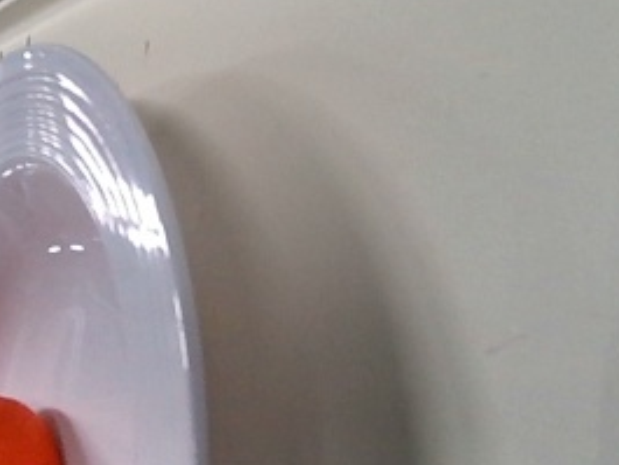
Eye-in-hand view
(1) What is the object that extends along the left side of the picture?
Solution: It is a glossy, pale plate with a ridged rim.
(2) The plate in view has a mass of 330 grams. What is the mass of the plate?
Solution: The plate has a mass of 330 grams.
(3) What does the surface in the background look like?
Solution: It is a plain, pale grey-beige surface with a few small marks.
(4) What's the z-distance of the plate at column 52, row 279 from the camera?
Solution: 24.5 cm
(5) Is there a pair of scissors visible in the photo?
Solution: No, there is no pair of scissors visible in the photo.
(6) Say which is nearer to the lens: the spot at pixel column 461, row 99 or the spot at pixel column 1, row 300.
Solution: the spot at pixel column 461, row 99
